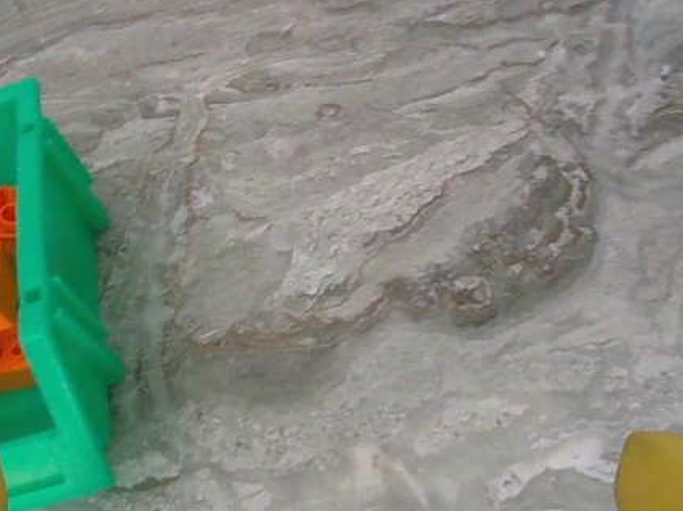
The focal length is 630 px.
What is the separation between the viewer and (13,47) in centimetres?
42.7

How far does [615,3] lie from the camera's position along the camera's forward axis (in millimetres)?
368

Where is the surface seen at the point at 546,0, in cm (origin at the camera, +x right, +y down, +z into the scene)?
(12.3, -15.4, 37.6)

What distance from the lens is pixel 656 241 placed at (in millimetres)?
284

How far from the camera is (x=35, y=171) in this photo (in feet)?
0.816

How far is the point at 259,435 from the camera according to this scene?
26.1 cm

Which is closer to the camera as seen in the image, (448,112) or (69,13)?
(448,112)

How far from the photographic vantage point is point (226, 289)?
299 millimetres

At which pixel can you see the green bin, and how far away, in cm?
(55, 313), 21.7 cm

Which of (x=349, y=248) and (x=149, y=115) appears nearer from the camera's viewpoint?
(x=349, y=248)

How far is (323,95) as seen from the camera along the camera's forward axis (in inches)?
14.17

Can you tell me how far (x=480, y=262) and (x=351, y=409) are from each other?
0.293ft

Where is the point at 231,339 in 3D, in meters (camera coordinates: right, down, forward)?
(-0.051, 0.038, 0.286)

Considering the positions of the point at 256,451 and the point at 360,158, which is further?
the point at 360,158

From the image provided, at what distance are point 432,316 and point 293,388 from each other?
68mm

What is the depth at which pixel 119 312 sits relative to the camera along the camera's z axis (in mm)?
300

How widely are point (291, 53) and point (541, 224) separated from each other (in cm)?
18.7

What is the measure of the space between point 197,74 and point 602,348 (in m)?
0.277
